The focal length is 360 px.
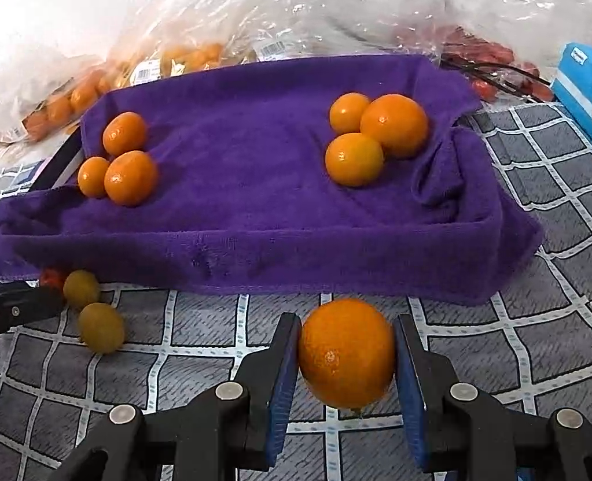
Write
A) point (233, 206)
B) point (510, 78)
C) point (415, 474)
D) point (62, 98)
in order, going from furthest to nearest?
point (62, 98)
point (510, 78)
point (233, 206)
point (415, 474)

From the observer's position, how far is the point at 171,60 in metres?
0.340

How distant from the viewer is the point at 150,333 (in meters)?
0.176

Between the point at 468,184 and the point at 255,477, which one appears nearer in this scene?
the point at 255,477

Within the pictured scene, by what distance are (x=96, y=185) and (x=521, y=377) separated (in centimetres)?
29.1

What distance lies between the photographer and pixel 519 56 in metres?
0.274

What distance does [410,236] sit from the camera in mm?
144

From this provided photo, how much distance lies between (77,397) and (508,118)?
0.353 meters

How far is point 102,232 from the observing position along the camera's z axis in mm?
225

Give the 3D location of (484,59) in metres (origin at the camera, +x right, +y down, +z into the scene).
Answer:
(0.174, -0.174, 0.272)

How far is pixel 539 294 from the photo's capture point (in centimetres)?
14.5

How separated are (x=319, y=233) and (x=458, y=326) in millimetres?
75

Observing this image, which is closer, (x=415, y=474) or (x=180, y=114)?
(x=415, y=474)

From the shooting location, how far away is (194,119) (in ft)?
0.998

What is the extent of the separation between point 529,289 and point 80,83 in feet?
1.736

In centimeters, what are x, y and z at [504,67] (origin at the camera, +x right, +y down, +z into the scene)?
(19.3, -16.6, 26.6)

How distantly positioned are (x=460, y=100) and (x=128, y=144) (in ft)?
0.861

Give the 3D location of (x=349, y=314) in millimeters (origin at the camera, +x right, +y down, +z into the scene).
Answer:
(16, 22, 105)

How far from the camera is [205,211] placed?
22.1 centimetres

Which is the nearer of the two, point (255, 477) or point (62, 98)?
point (255, 477)

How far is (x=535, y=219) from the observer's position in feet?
0.538

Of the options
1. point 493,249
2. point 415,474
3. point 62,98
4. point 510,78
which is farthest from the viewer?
point 62,98

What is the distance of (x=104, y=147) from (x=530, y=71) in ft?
1.339
